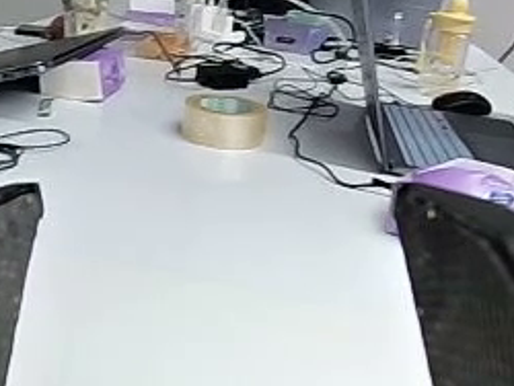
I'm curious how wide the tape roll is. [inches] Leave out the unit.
4.1
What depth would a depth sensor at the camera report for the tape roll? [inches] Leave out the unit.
30.1
